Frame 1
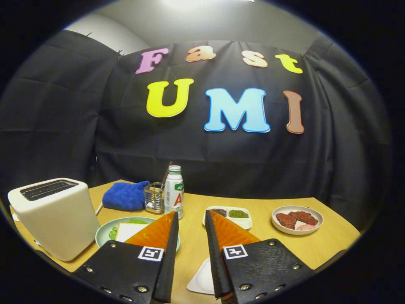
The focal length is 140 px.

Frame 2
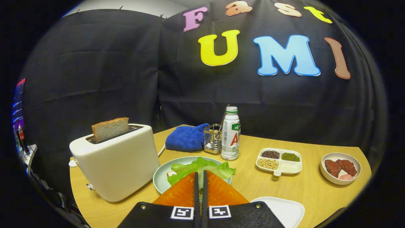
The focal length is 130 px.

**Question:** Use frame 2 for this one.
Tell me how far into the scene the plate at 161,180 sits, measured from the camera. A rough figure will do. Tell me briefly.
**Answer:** The camera is 29 centimeters from the plate at 161,180.

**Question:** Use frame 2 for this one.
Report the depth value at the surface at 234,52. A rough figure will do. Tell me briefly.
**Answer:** I'd say 69 centimeters.

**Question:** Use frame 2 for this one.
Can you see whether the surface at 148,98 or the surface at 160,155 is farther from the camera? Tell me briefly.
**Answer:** The farther one is the surface at 148,98.

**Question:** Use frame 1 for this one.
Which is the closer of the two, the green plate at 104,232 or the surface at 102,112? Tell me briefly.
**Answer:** The green plate at 104,232, by the look of it.

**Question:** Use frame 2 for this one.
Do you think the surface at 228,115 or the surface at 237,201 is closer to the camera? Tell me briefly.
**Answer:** Looks like the surface at 237,201.

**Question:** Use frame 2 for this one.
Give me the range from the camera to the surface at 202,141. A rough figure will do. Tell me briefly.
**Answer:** That's 52 centimeters.

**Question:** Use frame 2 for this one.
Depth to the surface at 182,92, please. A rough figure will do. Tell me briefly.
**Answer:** The camera is 98 centimeters from the surface at 182,92.

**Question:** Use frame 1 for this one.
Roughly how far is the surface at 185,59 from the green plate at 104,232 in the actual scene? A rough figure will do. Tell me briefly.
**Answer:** 116 centimeters

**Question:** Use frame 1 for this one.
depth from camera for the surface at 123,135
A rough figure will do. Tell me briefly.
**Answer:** Roughly 83 centimeters.

